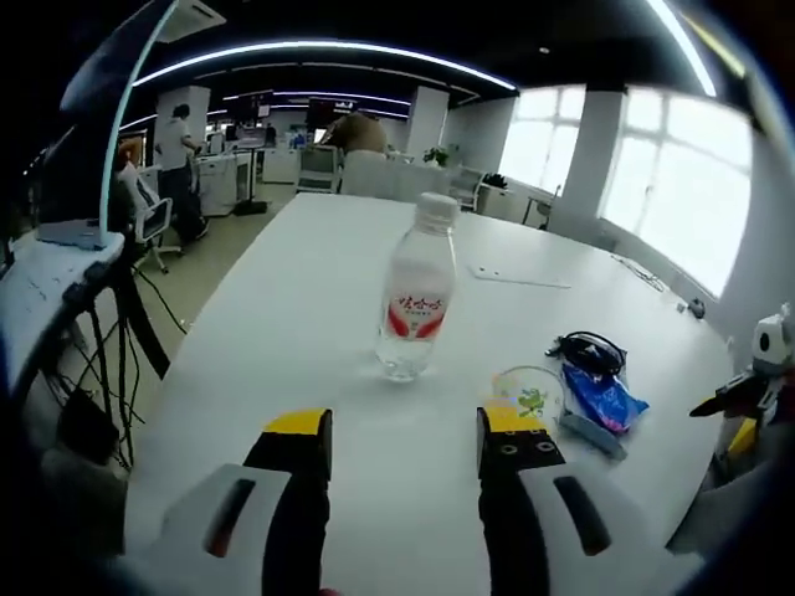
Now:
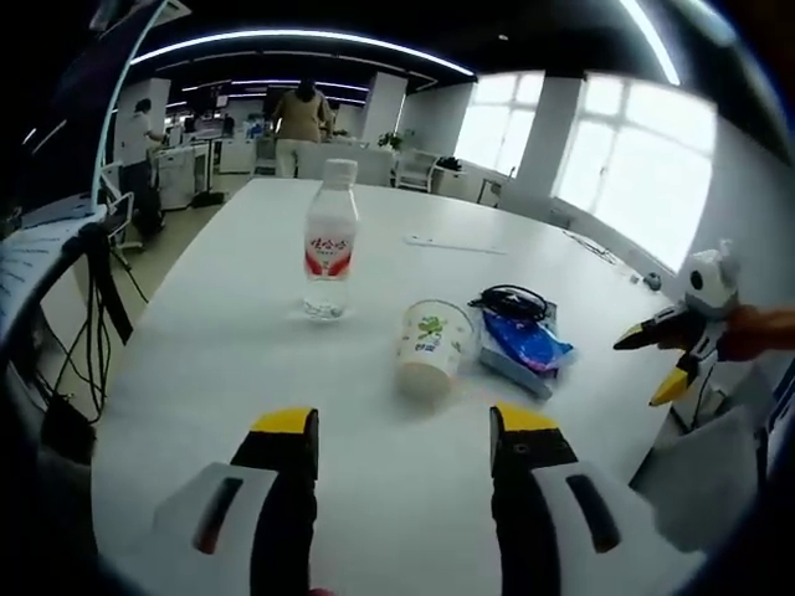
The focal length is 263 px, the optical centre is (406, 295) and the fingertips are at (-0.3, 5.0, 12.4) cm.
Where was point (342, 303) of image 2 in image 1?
[423, 362]
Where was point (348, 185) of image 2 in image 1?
[446, 230]
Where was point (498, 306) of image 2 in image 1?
[577, 357]
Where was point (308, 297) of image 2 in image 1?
[382, 352]
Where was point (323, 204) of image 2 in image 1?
[412, 248]
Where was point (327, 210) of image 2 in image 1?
[416, 255]
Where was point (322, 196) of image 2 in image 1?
[411, 239]
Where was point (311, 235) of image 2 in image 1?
[398, 289]
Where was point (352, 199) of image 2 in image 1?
[451, 246]
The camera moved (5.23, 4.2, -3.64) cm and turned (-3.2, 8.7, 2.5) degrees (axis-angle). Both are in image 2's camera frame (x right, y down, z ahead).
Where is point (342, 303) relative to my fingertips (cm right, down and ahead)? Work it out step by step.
In image 1: (423, 362)
Lens distortion: small
With the camera's turn undone = (423, 362) rotated by (3.2, -8.7, -2.5) degrees = (386, 347)
Parallax in x = 386 - 342 = 44 px
Pixels from centre = 386 - 406 = -20 px
Depth = (focal length * move right - pixels from centre * move ahead) / parallax = (263 * 5.23 - (-20) * (-3.64)) / 44 = (1375.49 - 72.8) / 44 = 1302.69 / 44 = 29.6 cm
Right of the camera = (x - centre x) * depth / focal length = (342 - 406) * 29.6 / 263 = -7.2 cm
Down from the camera = (y - centre y) * depth / focal length = (303 - 295) * 29.6 / 263 = 0.9 cm
Offset = (right, down, depth) - fingertips = (-7.2, 0.9, 29.6) - (-0.3, 5.0, 12.4) = (-6.9, -4.1, 17.2) cm
Between the fingers? no
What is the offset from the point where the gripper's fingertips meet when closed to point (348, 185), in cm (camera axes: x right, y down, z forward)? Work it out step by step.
In image 1: (446, 230)
Lens distortion: too large to triangulate
Estimated depth ≈ 22.3 cm
Right of the camera ≈ -5.3 cm
Down from the camera ≈ -10.2 cm
Offset = (right, down, depth) - fingertips = (-5.3, -10.2, 22.3) - (-0.3, 5.0, 12.4) = (-5.0, -15.2, 9.9) cm
Between the fingers? no
